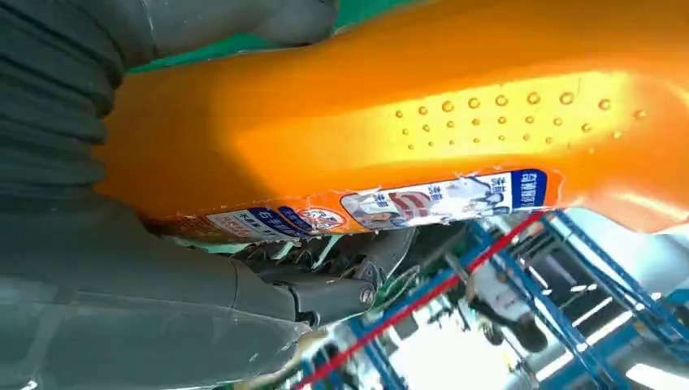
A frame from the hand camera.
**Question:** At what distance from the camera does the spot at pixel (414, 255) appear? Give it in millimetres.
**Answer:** 928 mm

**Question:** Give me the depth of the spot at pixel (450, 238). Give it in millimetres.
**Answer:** 1003 mm

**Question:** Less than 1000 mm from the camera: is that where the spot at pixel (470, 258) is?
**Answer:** no

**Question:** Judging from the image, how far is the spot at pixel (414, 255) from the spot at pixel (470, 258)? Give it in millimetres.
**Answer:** 1655 mm

